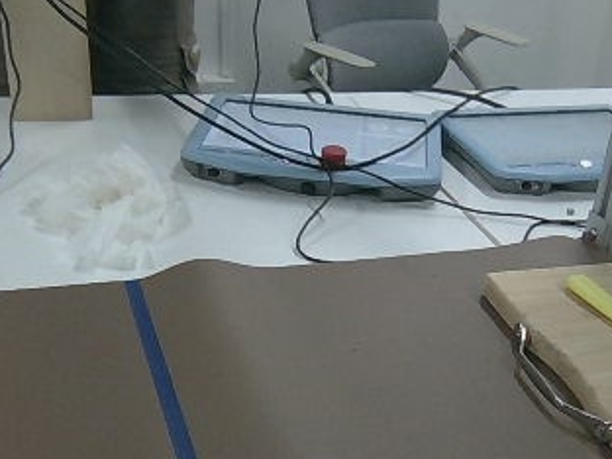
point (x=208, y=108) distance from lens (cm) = 118.9
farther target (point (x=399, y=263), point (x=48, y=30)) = point (x=48, y=30)
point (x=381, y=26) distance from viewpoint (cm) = 228.4
